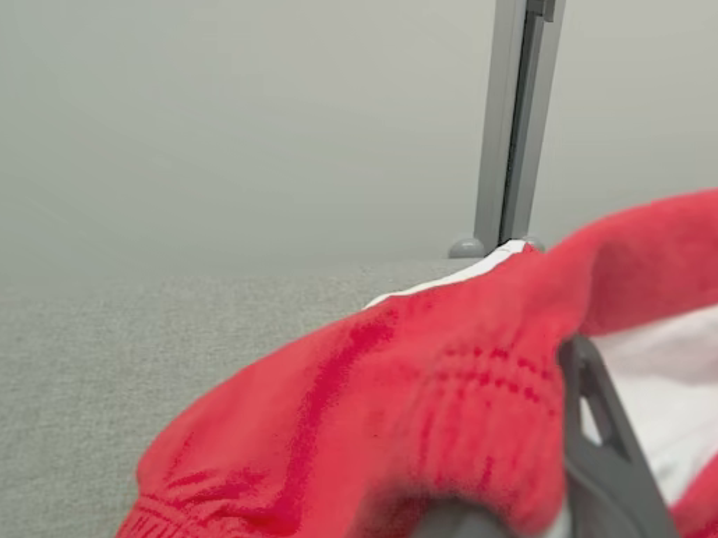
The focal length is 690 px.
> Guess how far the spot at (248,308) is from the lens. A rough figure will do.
38 cm
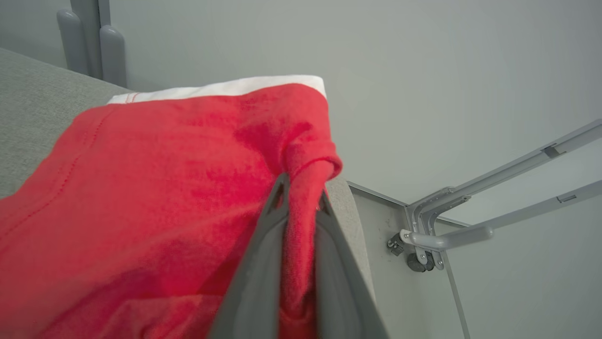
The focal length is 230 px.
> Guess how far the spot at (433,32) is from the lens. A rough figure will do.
42 cm
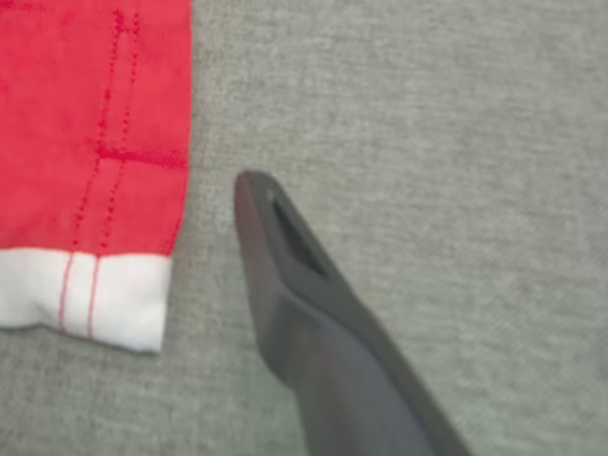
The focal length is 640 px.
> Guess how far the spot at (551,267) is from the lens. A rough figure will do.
12 cm
